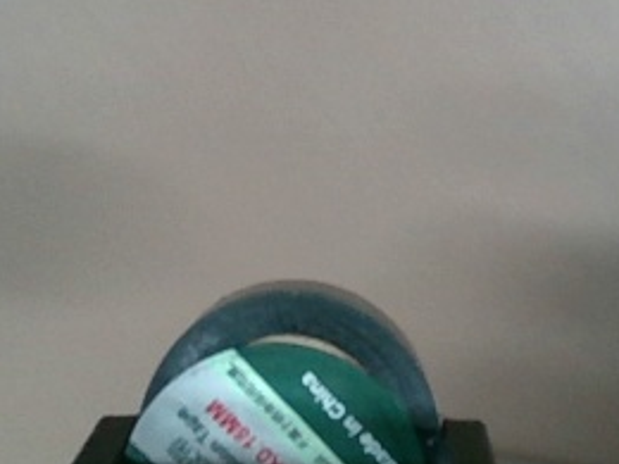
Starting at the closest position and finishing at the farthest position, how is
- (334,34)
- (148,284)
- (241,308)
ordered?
(241,308)
(334,34)
(148,284)

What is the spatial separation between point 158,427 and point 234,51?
192 millimetres

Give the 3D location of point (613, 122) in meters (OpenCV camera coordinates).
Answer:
(0.108, -0.039, 0.321)

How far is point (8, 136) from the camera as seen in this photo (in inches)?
12.65

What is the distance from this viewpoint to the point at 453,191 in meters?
0.327

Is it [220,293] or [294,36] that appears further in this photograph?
[220,293]

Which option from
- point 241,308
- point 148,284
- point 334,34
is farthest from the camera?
point 148,284

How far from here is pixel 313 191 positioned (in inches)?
12.85

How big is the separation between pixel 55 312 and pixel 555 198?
0.601 ft

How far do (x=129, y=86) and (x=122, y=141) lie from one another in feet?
0.063

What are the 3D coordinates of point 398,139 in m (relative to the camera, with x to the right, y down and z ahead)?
(0.032, -0.033, 0.322)

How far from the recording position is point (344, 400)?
0.144m

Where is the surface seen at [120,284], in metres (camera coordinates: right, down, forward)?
(-0.067, 0.018, 0.334)

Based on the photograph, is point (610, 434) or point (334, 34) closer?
point (334, 34)

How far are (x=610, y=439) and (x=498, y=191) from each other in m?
0.105

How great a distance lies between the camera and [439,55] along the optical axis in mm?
316

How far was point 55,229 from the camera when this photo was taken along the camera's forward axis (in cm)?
32.9

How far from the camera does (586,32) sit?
1.030 feet

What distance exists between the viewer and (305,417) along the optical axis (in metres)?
0.144

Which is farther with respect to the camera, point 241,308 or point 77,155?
point 77,155

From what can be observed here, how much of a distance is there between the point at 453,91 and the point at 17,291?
170 millimetres

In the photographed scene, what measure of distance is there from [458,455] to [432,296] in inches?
7.50

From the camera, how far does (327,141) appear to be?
0.322 metres
